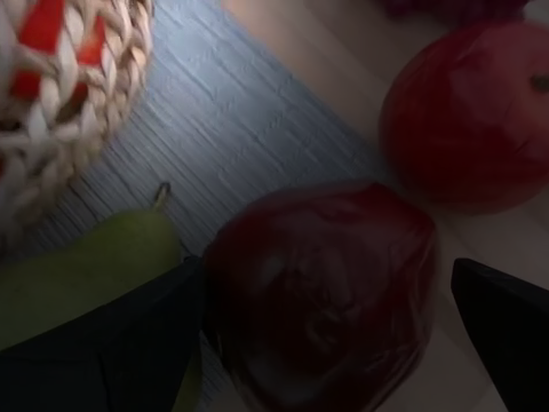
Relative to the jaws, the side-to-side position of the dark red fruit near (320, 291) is 0.2 inches left.
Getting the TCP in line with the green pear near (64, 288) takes 3.2 inches left and 0.2 inches down.
